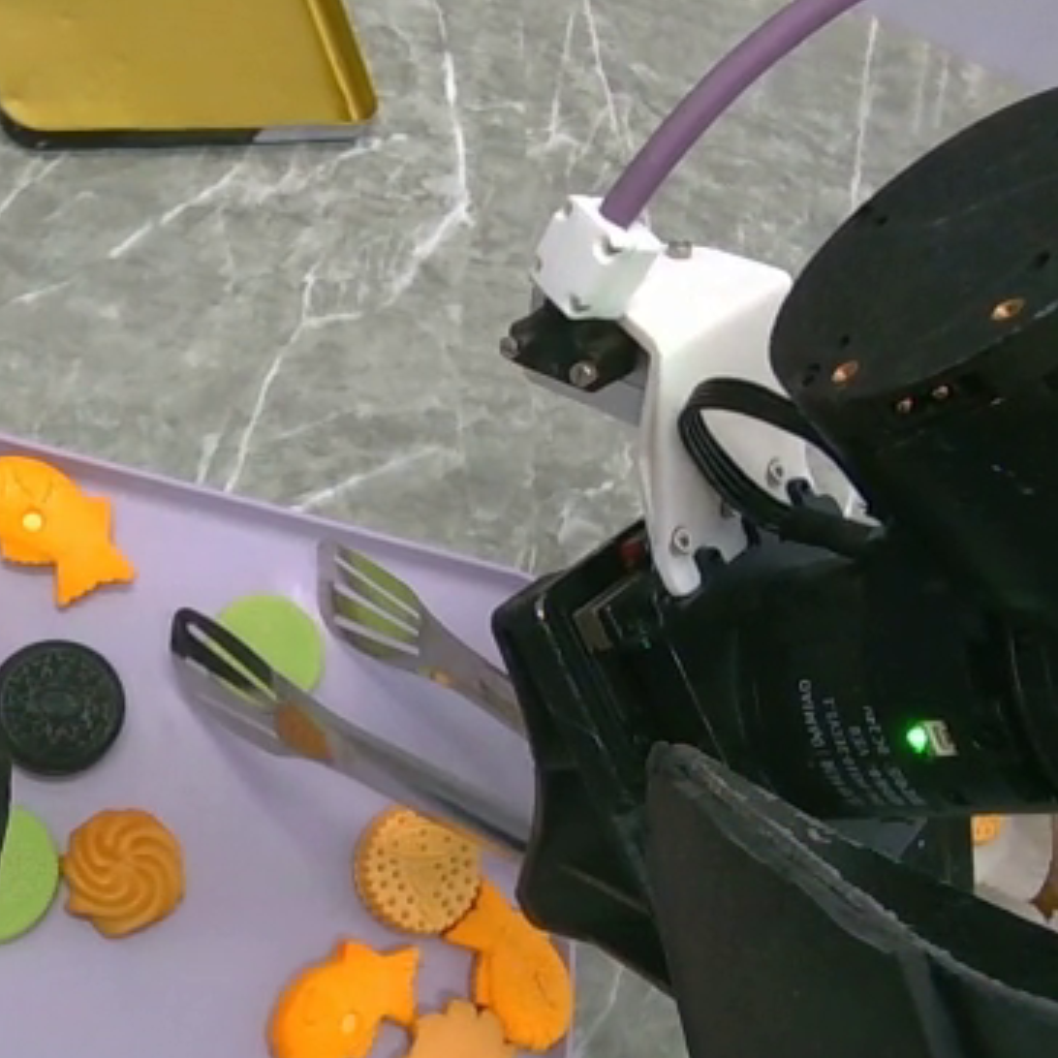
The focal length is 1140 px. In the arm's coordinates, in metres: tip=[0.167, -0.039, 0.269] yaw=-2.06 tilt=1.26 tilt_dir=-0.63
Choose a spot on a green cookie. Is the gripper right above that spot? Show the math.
Green cookie: at (27, 882)
Going straight down, the gripper lands at: (34, 922)
Offset right in the image ≈ -0.003 m
Offset up in the image ≈ 0.012 m
Image right, in the arm's axes = (cos(yaw), sin(yaw)) = (cos(-2.06), sin(-2.06)) = (-0.470, -0.883)
Image up, in the arm's axes = (-sin(yaw), cos(yaw)) = (0.883, -0.470)
Move = offset right * image right + offset up * image up = -0.003 * (-0.470, -0.883) + 0.012 * (0.883, -0.470) = (0.012, -0.003) m
Target = tip + move = (0.167, -0.039) + (0.012, -0.003) = (0.179, -0.042) m
Length of the move = sqrt(0.012^2 + (-0.003)^2) = 0.012 m
Lined up (within 0.02 m)? 0.012 < 0.02, so yes
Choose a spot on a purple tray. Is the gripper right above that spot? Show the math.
Purple tray: at (143, 1027)
Going straight down, the gripper lands at: (34, 922)
Offset right in the image ≈ 0.041 m
Offset up in the image ≈ -0.032 m
Image right, in the arm's axes = (cos(yaw), sin(yaw)) = (cos(-2.06), sin(-2.06)) = (-0.470, -0.883)
Image up, in the arm's axes = (-sin(yaw), cos(yaw)) = (0.883, -0.470)
Move = offset right * image right + offset up * image up = 0.041 * (-0.470, -0.883) + (-0.032) * (0.883, -0.470) = (-0.048, -0.021) m
Target = tip + move = (0.167, -0.039) + (-0.048, -0.021) = (0.119, -0.060) m
Length of the move = sqrt((-0.048)^2 + (-0.021)^2) = 0.052 m
Lined up (within 0.02 m)? 0.052 >= 0.02, so no
